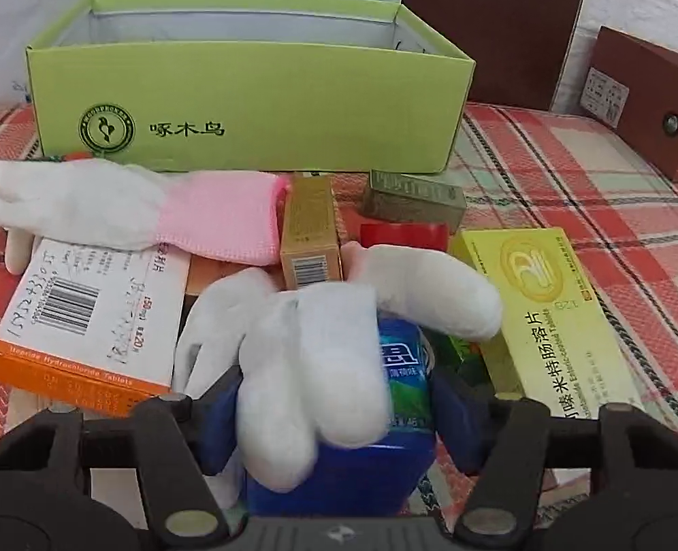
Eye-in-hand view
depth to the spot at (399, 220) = 30.8cm
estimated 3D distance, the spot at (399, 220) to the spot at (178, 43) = 16.8cm
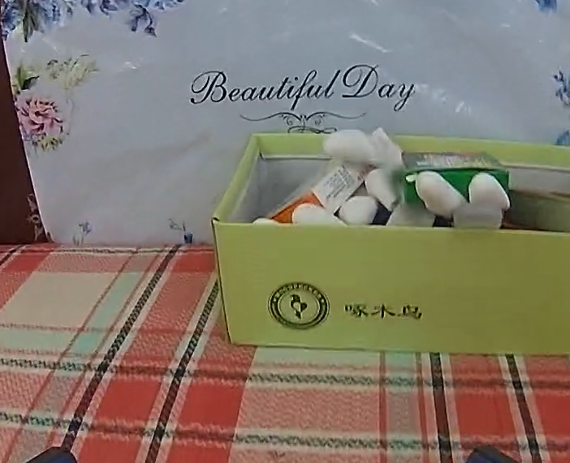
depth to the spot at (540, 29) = 42.6cm
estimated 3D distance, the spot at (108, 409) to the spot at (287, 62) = 28.5cm
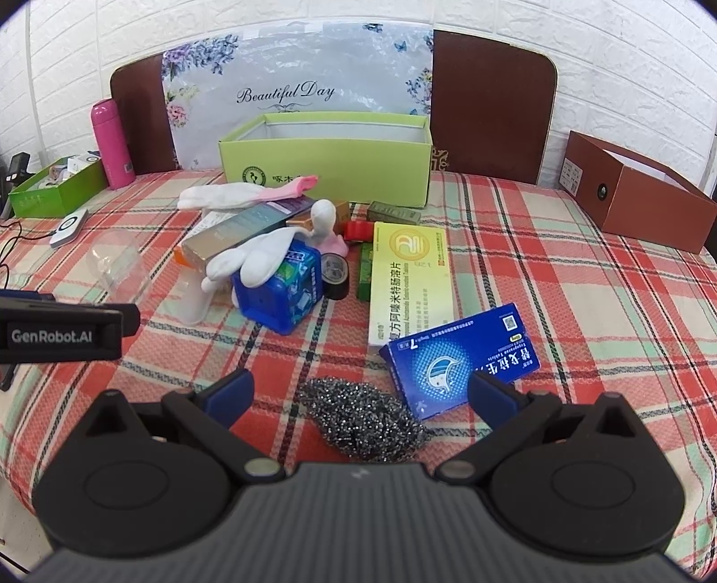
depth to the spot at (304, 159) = 39.4cm
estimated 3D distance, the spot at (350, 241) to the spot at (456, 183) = 23.8cm
